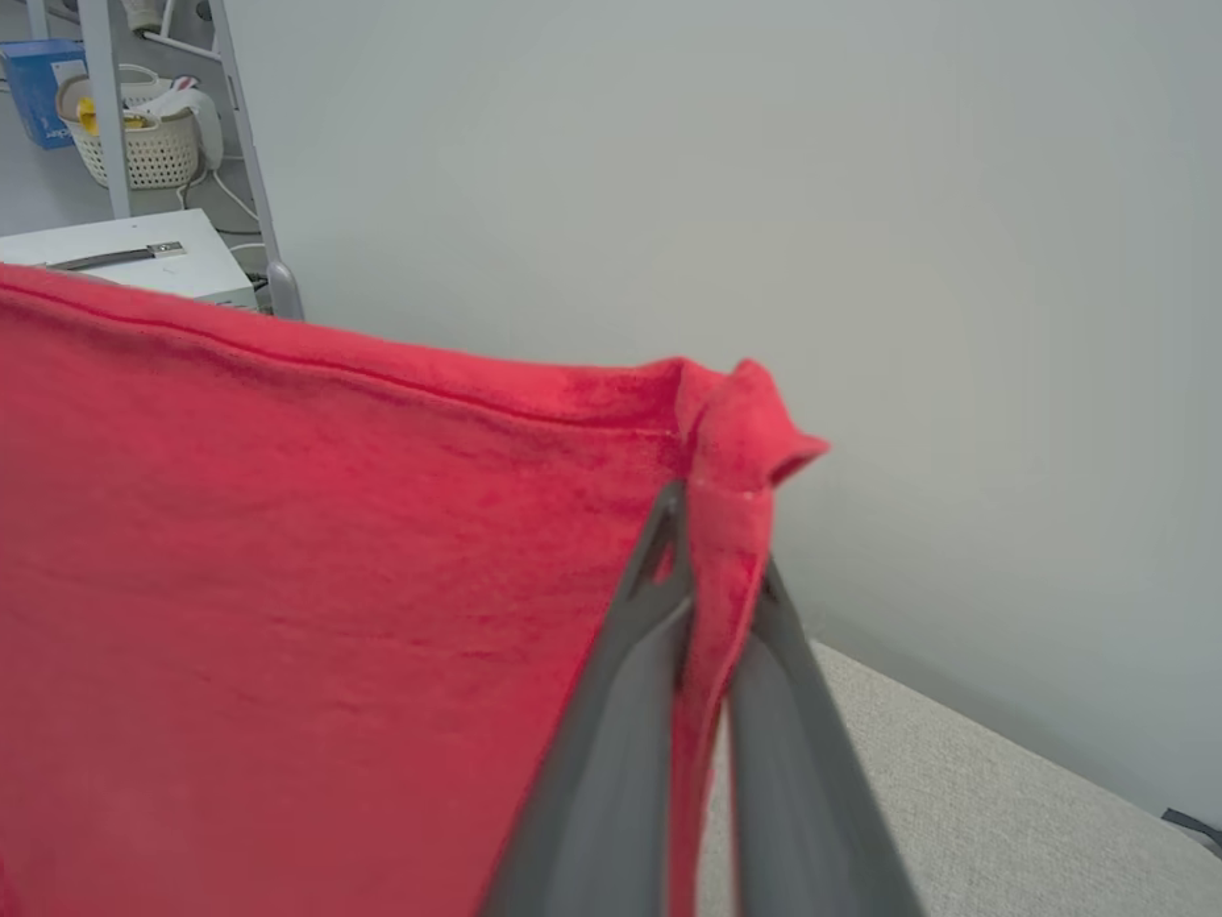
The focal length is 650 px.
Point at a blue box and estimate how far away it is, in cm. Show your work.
Pixel: (42, 62)
Endpoints: (38, 41), (53, 147)
Size in pixels = √((53 − 38)² + (147 − 41)²) = 107 px
Real size ≈ 18.8 cm
Depth = focal length × real size / size in pixels = 650 × 18.8 / 107 = 114.2 cm
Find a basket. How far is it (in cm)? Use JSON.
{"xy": [159, 144], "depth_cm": 113.6}
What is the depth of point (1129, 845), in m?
0.36
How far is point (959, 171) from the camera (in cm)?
34.8
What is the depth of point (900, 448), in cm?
45.3
